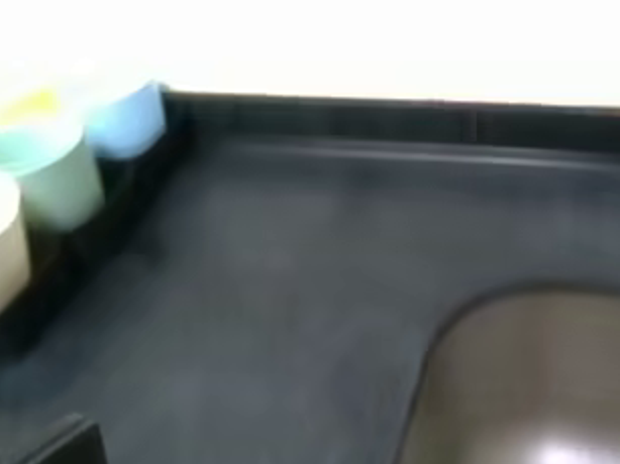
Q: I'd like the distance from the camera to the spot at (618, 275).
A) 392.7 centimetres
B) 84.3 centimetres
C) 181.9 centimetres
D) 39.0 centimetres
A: D) 39.0 centimetres
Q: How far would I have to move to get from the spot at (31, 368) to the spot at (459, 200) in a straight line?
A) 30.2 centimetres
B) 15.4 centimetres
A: A) 30.2 centimetres
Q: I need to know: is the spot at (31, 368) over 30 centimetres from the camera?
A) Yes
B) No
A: A) Yes
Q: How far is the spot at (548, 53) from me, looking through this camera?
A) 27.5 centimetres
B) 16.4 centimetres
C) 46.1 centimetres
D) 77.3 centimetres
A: C) 46.1 centimetres
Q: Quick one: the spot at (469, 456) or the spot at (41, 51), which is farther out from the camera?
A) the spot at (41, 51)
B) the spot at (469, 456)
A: A) the spot at (41, 51)
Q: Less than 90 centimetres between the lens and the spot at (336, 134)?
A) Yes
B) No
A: A) Yes
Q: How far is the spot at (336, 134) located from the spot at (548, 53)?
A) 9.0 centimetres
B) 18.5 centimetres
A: B) 18.5 centimetres
